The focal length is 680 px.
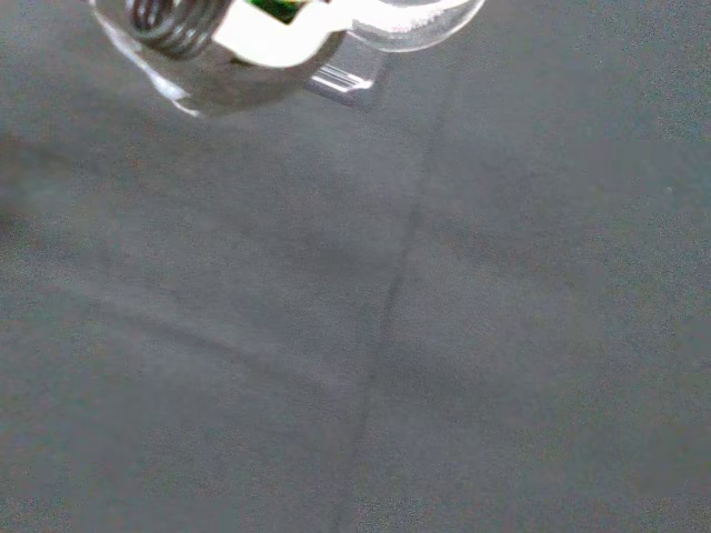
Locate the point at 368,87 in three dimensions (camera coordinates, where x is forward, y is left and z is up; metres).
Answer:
(0.366, -0.005, 0.097)

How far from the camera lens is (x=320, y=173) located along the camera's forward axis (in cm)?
33.4

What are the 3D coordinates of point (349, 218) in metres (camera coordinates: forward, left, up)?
(0.327, 0.005, 0.024)

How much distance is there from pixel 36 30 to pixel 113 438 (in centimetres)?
20.2

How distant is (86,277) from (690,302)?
0.29m

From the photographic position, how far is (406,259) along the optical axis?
1.065ft

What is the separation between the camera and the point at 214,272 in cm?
29.7

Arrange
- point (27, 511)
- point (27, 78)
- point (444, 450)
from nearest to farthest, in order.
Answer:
1. point (27, 511)
2. point (444, 450)
3. point (27, 78)

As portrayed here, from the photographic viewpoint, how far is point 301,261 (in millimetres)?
310

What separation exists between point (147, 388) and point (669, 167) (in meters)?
0.31

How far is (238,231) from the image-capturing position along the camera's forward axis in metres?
0.31

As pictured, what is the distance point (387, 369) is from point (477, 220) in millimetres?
96

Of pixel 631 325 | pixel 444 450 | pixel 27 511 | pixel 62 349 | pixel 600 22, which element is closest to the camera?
pixel 27 511

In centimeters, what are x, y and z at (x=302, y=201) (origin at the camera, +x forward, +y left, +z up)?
(32.4, 2.7, 3.2)

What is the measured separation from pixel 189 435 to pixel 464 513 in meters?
0.12

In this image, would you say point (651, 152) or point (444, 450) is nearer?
point (444, 450)

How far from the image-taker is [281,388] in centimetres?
28.2

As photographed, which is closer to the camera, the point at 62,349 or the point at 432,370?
the point at 62,349

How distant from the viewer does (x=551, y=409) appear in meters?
0.31

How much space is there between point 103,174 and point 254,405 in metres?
0.12

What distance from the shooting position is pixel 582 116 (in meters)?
0.40

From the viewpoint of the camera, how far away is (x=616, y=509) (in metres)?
0.30

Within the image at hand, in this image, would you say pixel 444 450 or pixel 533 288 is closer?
pixel 444 450
